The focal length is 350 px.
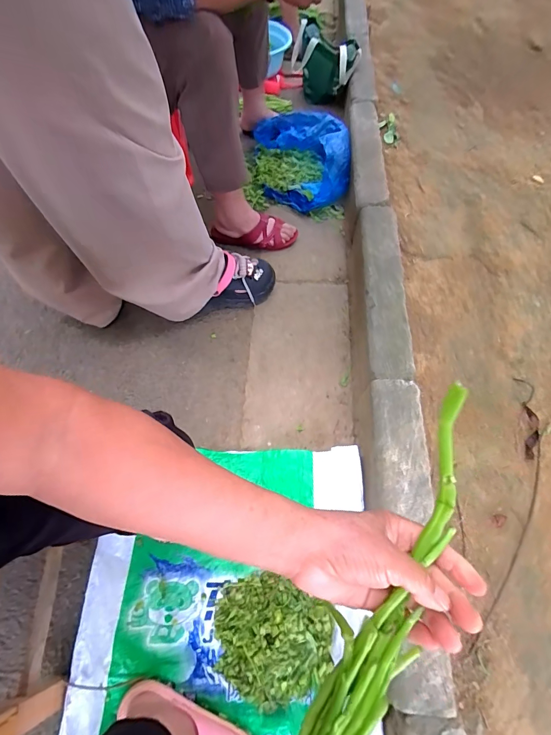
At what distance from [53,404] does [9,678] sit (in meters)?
0.65

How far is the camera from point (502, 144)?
1265mm

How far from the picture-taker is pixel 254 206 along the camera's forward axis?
1.12m

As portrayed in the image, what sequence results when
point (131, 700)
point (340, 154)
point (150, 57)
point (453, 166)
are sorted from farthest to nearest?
point (453, 166)
point (340, 154)
point (131, 700)
point (150, 57)

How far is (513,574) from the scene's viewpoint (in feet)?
2.10

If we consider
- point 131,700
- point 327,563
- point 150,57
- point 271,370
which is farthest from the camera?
point 271,370

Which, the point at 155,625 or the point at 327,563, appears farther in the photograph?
the point at 155,625

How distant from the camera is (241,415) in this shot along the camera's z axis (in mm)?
792

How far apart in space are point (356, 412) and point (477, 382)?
0.962ft

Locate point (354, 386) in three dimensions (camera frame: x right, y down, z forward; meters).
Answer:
(0.191, 0.046, 0.854)

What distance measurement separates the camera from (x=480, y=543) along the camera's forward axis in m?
0.67

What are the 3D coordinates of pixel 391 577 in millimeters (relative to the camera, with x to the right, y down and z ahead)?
(76, 139, 233)

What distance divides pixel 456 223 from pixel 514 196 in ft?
0.82

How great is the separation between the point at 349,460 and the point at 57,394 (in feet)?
1.83

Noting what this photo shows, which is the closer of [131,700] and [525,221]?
[131,700]

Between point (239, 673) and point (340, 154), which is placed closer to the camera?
point (239, 673)

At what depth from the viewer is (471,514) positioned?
691 millimetres

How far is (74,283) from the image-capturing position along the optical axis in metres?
0.69

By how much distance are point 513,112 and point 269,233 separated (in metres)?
1.18

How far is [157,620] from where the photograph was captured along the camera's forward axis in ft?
1.99

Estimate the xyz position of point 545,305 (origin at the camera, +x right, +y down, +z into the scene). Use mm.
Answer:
(694, -159, 909)

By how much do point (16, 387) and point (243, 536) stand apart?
0.18m

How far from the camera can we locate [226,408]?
0.81 meters
